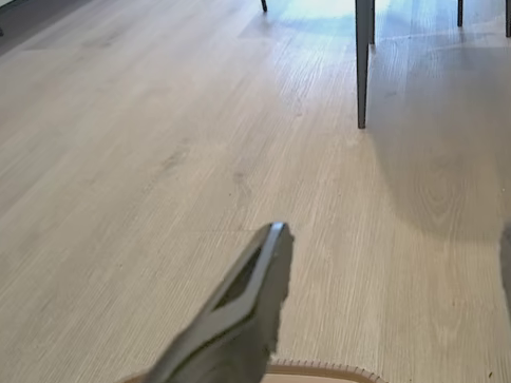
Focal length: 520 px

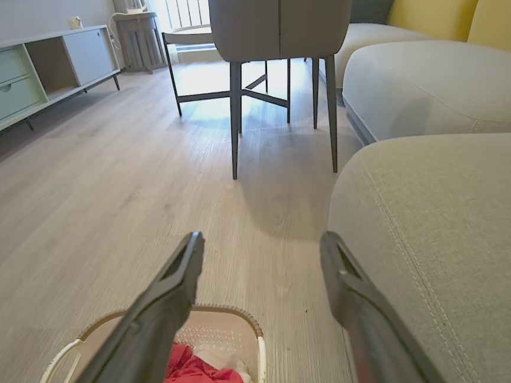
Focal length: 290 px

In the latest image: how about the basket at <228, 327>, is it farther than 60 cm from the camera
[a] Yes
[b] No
b
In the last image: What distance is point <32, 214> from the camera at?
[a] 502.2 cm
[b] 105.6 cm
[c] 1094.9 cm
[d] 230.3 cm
b
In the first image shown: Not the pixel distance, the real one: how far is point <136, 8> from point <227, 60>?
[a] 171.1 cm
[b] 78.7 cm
b
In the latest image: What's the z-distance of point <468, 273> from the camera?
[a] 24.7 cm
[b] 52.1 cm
a
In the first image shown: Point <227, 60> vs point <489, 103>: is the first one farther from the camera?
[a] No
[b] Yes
b
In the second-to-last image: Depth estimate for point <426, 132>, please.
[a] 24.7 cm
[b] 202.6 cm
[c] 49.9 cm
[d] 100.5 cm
d
